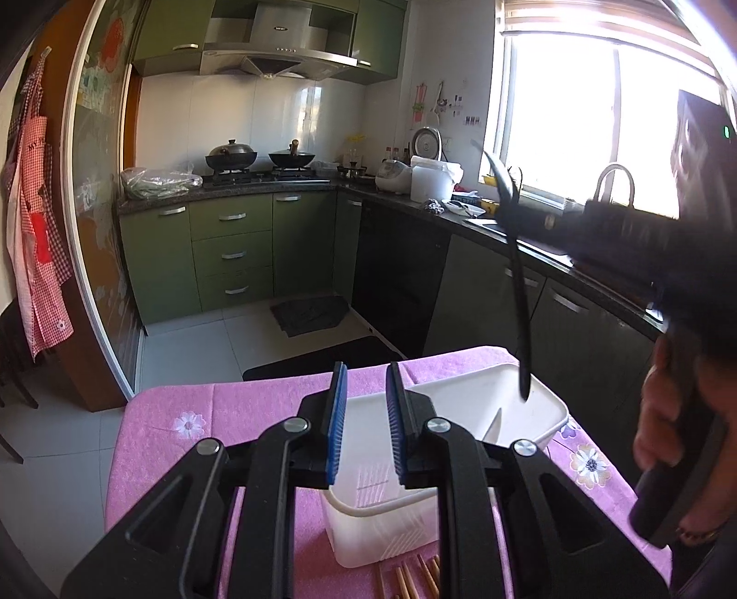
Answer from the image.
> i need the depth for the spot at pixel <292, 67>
About 1313 mm
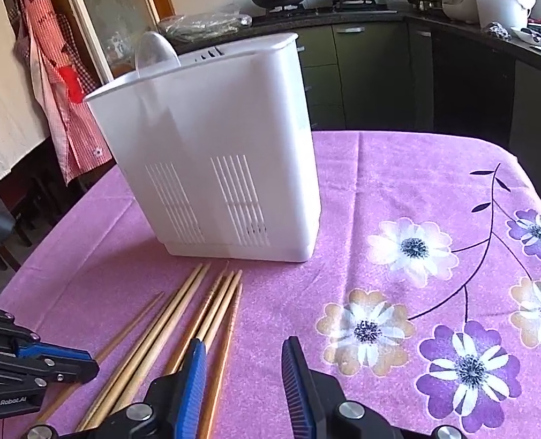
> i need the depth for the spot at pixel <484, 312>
About 182 mm
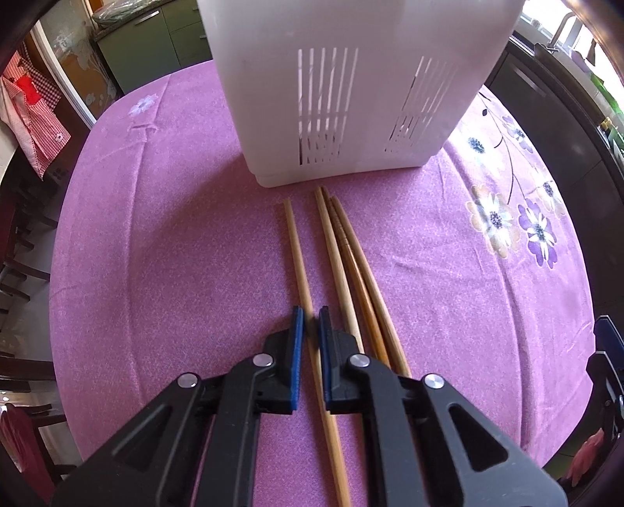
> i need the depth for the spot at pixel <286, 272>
About 137 mm
